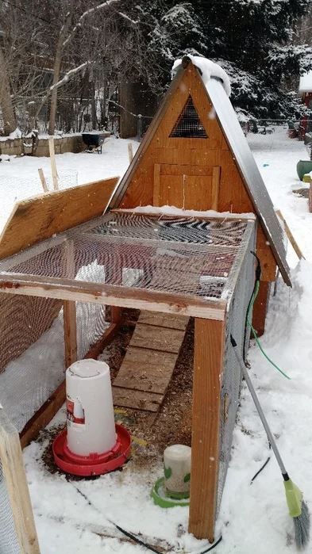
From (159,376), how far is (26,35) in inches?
682

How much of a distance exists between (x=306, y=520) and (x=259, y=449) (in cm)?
77

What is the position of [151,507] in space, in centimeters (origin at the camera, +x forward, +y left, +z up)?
(302, 3, -151)

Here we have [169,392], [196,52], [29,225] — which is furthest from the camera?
[196,52]

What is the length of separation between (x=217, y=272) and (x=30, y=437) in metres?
2.00

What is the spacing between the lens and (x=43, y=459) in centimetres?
345

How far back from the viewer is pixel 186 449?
3.00 m

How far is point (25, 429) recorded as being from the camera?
3580 millimetres

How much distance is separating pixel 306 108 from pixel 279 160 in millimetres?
5485

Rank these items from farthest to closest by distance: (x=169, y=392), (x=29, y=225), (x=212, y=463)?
(x=169, y=392) → (x=29, y=225) → (x=212, y=463)

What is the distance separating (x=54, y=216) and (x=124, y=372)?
178 centimetres

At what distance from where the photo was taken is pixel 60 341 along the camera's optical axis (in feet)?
15.2

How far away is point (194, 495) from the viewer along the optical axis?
2.67m

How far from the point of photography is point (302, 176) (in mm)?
13953

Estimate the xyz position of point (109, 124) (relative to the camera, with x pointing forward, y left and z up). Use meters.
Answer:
(23.72, 2.37, 7.88)

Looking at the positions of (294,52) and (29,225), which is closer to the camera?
(29,225)

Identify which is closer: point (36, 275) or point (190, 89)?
point (36, 275)

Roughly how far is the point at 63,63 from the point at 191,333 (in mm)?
18528

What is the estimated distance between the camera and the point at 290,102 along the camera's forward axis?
21062 mm

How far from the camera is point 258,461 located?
342 cm

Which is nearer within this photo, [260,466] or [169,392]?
[260,466]

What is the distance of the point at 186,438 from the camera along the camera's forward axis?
3764 millimetres

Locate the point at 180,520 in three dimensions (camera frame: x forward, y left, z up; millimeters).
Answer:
(2902, -155, -1533)
